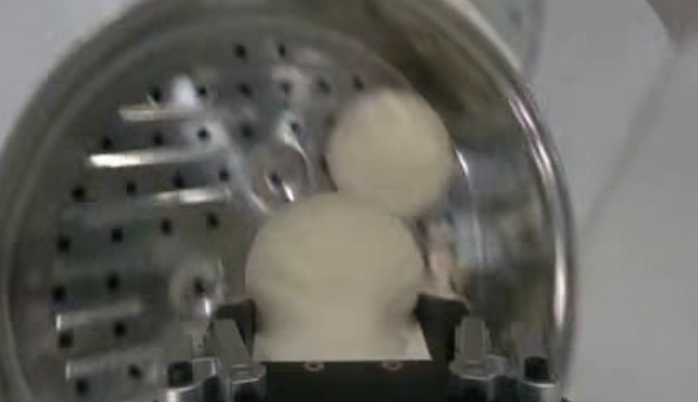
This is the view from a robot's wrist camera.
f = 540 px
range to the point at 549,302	326 millimetres
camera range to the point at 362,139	307 millimetres
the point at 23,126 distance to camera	194 millimetres
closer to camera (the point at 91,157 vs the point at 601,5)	The point at 91,157
